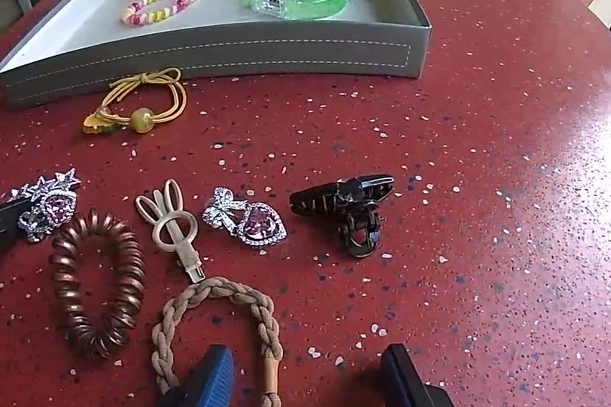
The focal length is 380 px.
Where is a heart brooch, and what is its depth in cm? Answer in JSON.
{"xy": [250, 224], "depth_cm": 14.6}
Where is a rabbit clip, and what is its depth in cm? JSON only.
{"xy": [172, 224], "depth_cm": 15.2}
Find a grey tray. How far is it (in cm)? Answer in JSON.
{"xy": [216, 49], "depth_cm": 18.9}
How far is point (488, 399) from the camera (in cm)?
12.0
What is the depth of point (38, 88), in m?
0.194
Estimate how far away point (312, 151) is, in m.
0.176
